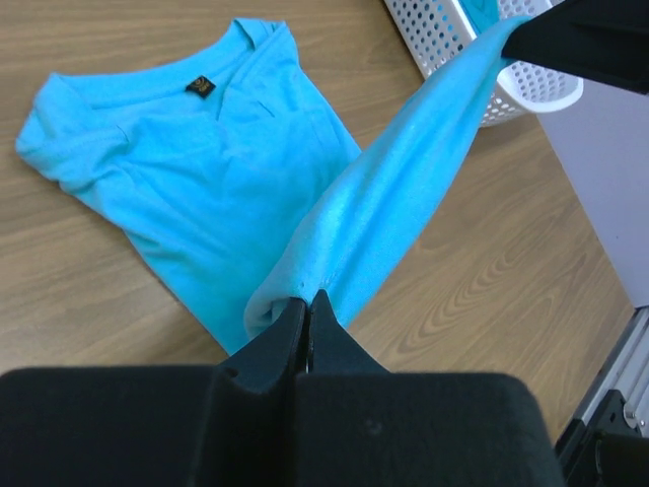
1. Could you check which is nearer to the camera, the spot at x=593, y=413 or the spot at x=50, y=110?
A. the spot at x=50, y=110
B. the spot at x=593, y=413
A
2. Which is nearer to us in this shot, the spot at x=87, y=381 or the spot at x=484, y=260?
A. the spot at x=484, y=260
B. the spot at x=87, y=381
B
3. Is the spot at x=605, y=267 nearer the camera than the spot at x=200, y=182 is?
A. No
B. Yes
A
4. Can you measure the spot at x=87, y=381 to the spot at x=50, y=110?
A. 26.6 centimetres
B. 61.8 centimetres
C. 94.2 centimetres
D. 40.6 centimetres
A
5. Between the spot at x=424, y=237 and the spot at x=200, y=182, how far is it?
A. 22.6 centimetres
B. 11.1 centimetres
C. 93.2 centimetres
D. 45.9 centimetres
A
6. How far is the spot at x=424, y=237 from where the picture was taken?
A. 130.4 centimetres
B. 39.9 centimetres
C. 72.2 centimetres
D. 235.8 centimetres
B
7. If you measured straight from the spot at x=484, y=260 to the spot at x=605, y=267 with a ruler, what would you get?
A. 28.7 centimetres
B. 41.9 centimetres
A
